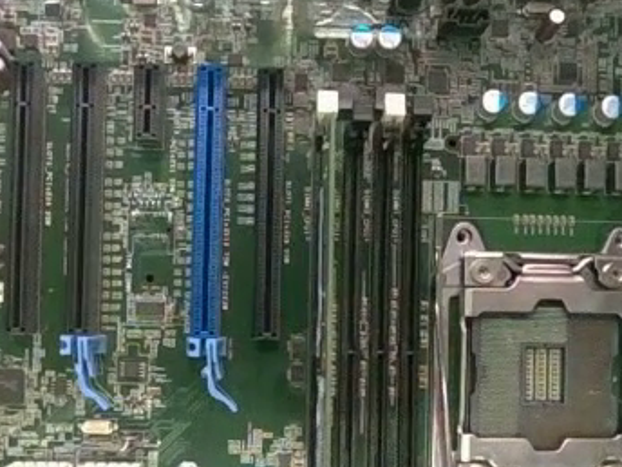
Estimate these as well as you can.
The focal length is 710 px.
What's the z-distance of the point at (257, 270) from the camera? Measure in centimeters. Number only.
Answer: 24.2
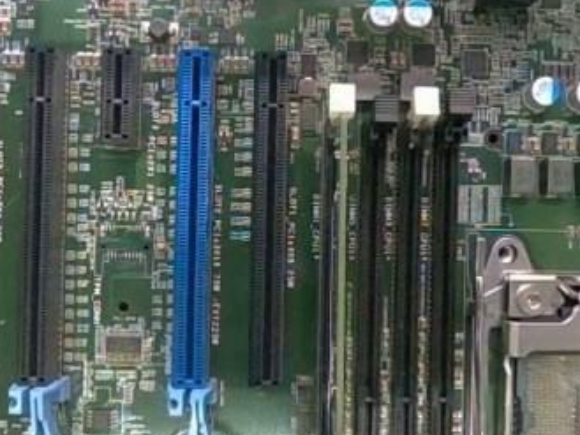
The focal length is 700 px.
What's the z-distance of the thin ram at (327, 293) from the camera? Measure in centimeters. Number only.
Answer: 19.4
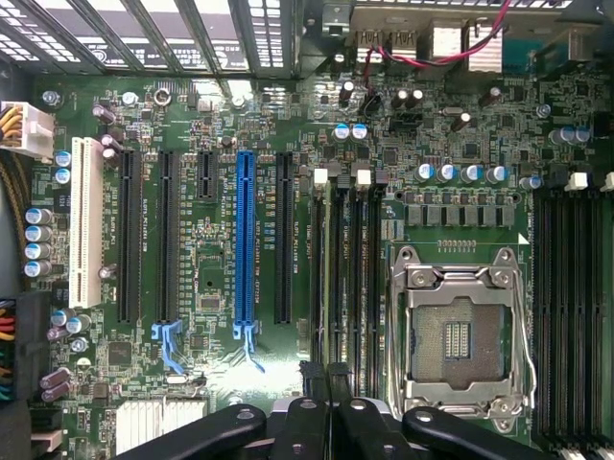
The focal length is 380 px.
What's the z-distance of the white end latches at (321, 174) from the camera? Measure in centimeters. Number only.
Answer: 19.0
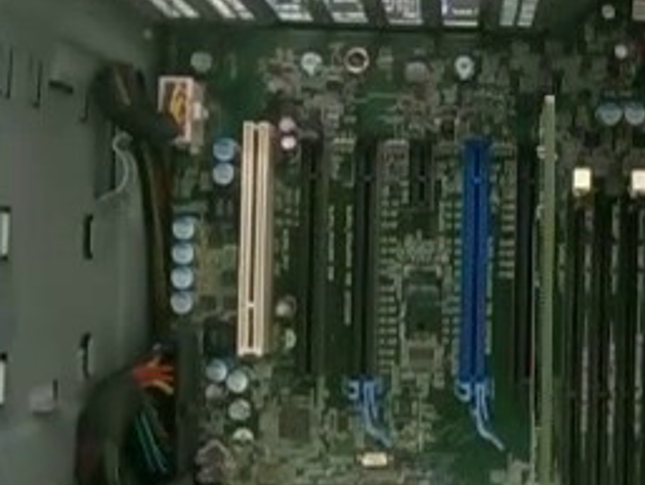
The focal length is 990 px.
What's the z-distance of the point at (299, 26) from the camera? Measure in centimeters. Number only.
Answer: 38.3
